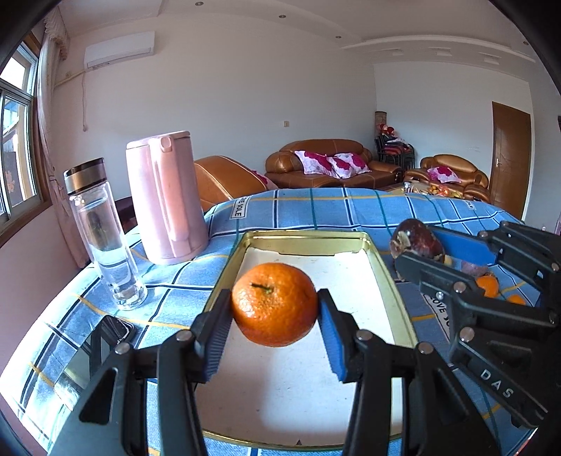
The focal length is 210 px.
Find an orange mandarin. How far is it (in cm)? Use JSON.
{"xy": [274, 303], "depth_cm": 9.7}
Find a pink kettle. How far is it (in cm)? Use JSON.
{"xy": [165, 200], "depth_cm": 26.9}
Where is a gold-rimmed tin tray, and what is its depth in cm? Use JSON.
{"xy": [384, 281], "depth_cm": 23.5}
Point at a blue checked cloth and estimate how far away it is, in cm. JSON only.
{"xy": [316, 210], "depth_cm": 43.9}
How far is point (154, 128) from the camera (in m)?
1.806
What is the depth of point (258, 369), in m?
0.179
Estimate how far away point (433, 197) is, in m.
0.435
